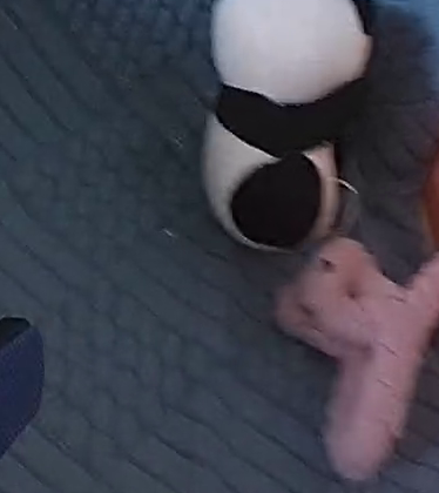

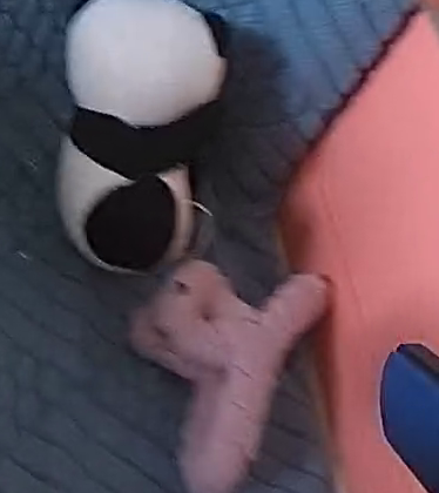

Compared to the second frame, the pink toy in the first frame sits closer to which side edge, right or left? right
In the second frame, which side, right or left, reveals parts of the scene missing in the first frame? right
